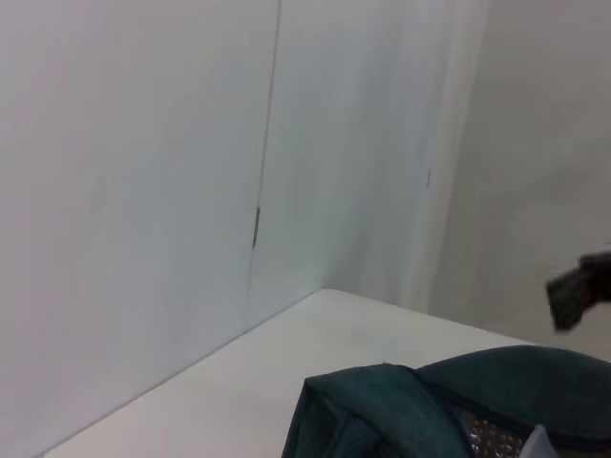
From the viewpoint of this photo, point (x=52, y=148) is 0.347 meters away.
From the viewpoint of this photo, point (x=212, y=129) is 0.492 meters away.
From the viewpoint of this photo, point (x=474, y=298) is 1.624 meters away.
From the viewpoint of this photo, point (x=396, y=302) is 1.256 meters away.
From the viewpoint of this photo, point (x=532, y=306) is 1.563 meters away.
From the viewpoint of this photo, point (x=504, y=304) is 1.593 meters away.
